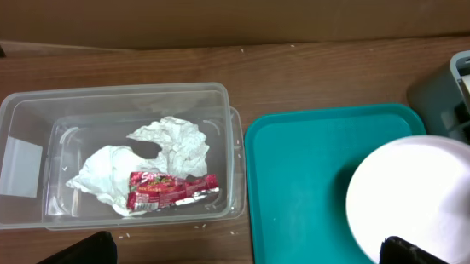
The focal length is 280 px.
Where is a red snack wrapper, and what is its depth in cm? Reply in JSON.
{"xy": [159, 191], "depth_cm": 41.5}
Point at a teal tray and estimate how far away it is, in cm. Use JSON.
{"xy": [310, 146], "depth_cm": 46.9}
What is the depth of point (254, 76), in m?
0.506
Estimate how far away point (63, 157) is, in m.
0.460
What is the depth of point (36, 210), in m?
0.423
